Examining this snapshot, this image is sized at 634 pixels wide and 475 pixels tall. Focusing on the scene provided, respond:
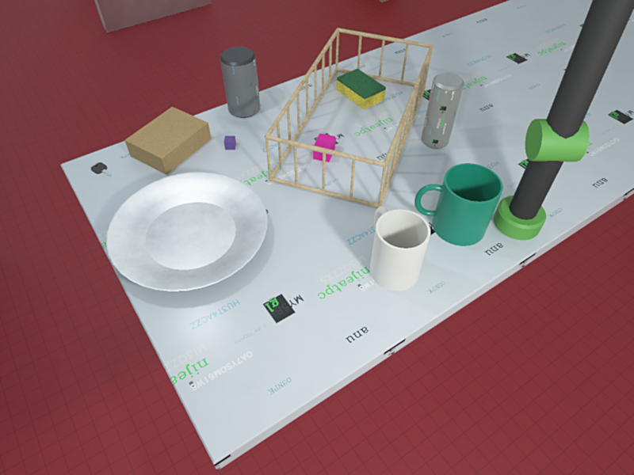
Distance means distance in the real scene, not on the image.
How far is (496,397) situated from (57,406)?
3.807 feet

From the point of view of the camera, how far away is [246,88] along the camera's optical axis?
0.94 m

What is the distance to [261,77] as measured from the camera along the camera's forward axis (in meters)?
2.29

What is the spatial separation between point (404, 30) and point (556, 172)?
2147mm

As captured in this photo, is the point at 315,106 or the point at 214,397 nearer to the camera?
the point at 214,397

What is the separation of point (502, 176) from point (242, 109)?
51.2cm

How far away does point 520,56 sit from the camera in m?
1.15

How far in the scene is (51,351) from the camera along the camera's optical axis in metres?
1.39

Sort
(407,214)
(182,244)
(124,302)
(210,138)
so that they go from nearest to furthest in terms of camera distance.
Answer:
(407,214), (182,244), (210,138), (124,302)

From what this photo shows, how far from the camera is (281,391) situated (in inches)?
24.49

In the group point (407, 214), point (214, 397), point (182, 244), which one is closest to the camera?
point (214, 397)

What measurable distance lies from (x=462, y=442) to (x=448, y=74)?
896 mm

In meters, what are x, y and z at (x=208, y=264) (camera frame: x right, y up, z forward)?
(-0.166, -0.040, 0.747)

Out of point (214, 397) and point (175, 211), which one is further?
point (175, 211)

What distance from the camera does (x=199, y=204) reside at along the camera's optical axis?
0.83 metres

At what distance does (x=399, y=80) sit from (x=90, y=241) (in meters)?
1.16

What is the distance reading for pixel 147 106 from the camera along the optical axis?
2143mm

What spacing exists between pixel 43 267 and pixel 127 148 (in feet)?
2.96

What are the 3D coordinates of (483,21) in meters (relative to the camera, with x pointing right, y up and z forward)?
(0.426, 0.554, 1.257)

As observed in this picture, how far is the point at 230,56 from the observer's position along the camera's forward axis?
0.91 meters

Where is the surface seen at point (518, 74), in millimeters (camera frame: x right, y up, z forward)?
(453, 367, 1099)

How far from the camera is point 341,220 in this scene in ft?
2.66
